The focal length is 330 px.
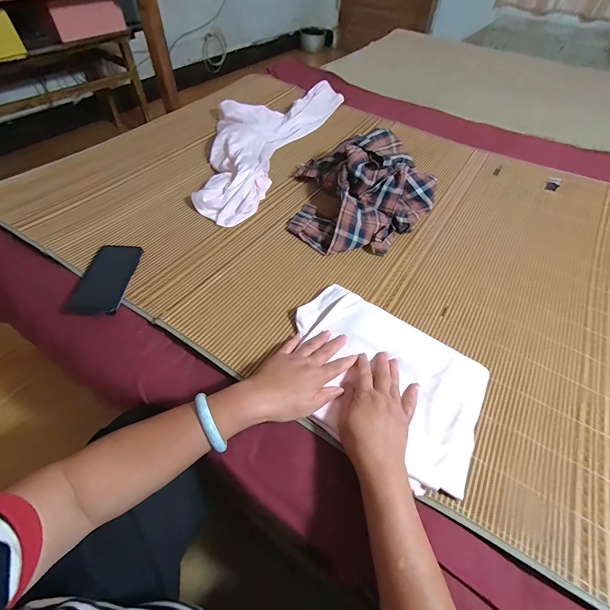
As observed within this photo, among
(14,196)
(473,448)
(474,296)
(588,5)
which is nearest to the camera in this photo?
(473,448)

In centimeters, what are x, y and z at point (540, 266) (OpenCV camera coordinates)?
(50.7, -8.2, 70.4)

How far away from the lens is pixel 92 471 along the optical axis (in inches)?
13.40

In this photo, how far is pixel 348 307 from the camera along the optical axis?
55.5 cm

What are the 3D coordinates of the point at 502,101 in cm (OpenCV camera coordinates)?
(86.6, -89.1, 143.8)

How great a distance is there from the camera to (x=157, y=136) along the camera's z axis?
35.46 inches

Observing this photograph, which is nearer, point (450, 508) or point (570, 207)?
point (450, 508)

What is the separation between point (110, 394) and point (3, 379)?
2.171 feet

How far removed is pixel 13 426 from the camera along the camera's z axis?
86.6cm

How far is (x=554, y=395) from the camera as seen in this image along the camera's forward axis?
20.09 inches

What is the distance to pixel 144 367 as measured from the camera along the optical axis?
0.499m

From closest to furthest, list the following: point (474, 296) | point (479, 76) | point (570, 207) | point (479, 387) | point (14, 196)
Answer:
point (479, 387) < point (474, 296) < point (14, 196) < point (570, 207) < point (479, 76)

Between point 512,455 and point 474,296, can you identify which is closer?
point 512,455

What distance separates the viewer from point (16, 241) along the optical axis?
627 mm

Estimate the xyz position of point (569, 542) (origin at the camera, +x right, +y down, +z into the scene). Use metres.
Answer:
(0.308, 0.277, 0.382)

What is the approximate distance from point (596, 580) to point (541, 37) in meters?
2.544

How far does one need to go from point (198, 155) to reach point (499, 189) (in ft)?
2.631

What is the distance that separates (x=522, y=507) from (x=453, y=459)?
95 mm

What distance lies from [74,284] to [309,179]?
0.561 m

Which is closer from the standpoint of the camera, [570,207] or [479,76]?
[570,207]

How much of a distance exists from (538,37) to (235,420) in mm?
2610

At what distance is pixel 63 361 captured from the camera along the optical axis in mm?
572

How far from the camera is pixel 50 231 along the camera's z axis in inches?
25.09
